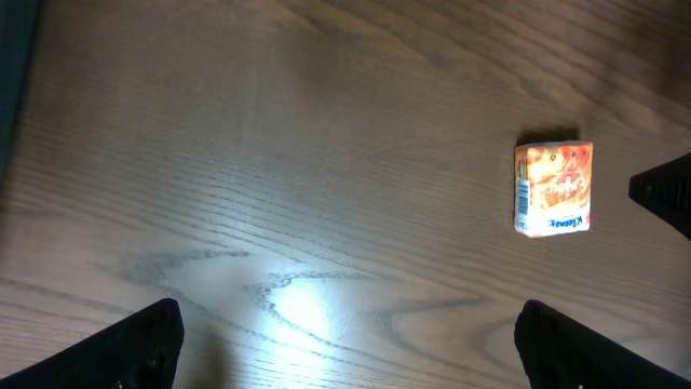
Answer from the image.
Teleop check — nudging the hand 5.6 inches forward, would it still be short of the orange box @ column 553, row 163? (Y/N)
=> Y.
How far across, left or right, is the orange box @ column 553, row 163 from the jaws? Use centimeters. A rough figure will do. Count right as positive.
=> 16
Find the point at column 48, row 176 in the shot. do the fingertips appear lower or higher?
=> Lower.
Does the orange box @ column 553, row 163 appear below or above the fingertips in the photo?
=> Above.
